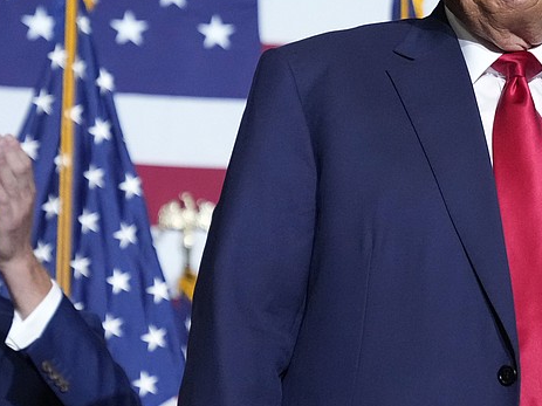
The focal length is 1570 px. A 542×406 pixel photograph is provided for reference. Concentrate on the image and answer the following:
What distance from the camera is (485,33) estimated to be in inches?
76.1

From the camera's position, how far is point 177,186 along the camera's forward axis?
479cm

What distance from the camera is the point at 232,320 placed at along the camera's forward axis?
168 centimetres

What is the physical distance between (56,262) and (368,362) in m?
2.20

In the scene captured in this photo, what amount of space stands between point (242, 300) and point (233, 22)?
336cm

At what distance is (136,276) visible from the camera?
12.8ft

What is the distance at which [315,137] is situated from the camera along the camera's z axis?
5.96 feet

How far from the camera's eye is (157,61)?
16.0 feet

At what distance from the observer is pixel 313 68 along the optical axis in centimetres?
187

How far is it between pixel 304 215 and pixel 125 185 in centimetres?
231

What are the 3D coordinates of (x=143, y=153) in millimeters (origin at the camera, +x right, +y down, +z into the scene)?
(-386, -149, 4785)

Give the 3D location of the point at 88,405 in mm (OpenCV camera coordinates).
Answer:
(-269, 299, 2327)

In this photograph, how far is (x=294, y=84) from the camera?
1854mm

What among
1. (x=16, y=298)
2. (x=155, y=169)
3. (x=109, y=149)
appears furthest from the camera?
(x=155, y=169)

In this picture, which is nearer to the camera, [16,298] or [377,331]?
[377,331]

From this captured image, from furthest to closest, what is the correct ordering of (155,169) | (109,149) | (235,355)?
(155,169), (109,149), (235,355)

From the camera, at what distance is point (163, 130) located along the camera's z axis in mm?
4822

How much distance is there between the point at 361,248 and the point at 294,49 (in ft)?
0.96

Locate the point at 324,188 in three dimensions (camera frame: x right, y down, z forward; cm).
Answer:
(6, -2, 178)

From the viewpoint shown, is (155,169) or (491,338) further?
(155,169)

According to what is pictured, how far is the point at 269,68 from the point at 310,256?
250 mm

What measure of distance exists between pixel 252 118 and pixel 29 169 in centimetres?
61

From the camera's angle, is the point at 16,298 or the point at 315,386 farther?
the point at 16,298
